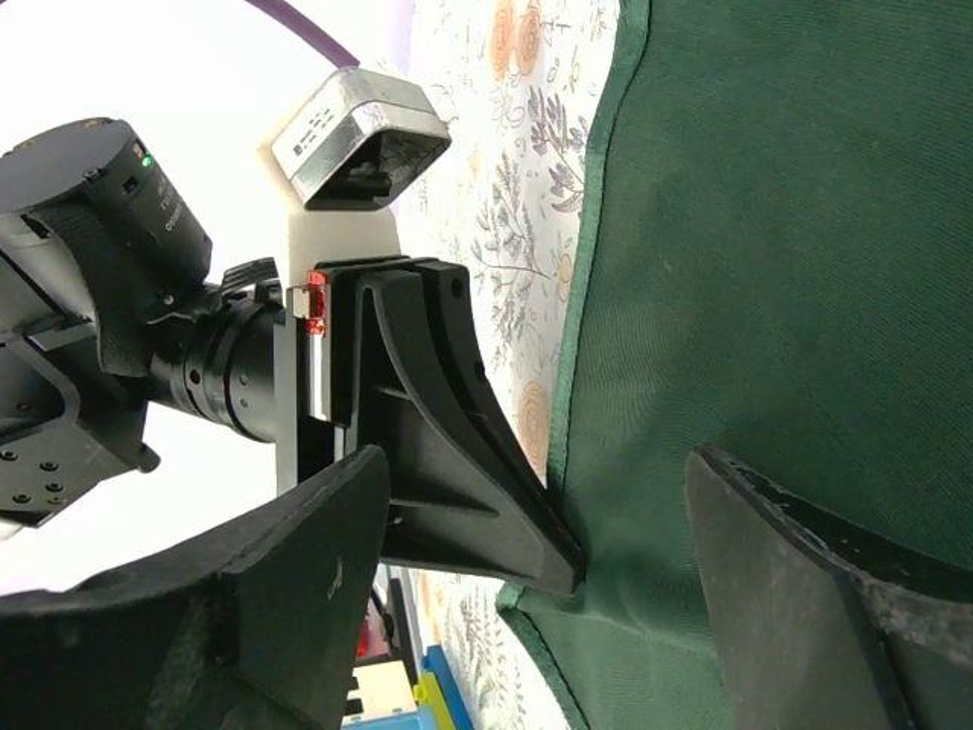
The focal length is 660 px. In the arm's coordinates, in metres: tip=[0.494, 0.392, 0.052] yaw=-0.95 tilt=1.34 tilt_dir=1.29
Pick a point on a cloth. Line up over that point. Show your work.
Cloth: pixel (876, 295)
Going straight down, the gripper lands at: (684, 445)
Offset right in the image ≈ 0.057 m
Offset up in the image ≈ 0.032 m
Image right, in the arm's axes = (cos(yaw), sin(yaw)) = (cos(-0.95), sin(-0.95)) = (0.582, -0.813)
Image up, in the arm's axes = (-sin(yaw), cos(yaw)) = (0.813, 0.582)
Move = offset right · image right + offset up · image up = 0.057 · (0.582, -0.813) + 0.032 · (0.813, 0.582) = (0.059, -0.028) m
New position = tip + move = (0.494, 0.392) + (0.059, -0.028) = (0.553, 0.364) m
Length of the move = √(0.059² + (-0.028)²) = 0.065 m
Lined up before moving (within 0.02 m)? 0.065 ≥ 0.02, so no
